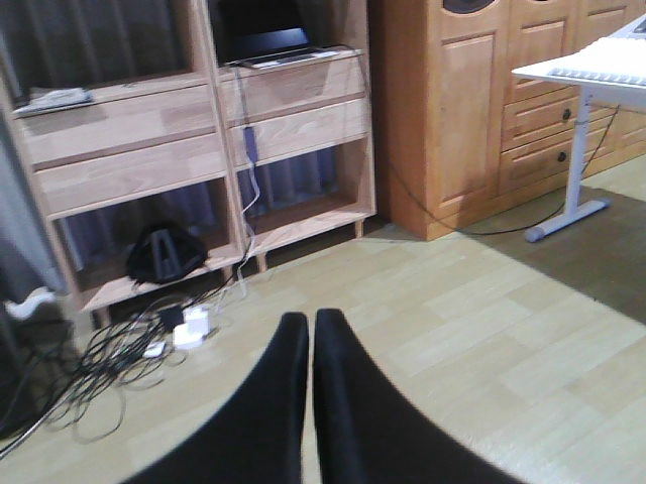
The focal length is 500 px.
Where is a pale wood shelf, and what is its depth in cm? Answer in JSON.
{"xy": [122, 125], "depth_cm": 151.3}
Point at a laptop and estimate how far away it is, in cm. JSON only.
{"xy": [267, 45], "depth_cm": 181.3}
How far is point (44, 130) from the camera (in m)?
1.42
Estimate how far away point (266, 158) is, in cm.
176.9
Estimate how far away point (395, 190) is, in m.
2.14
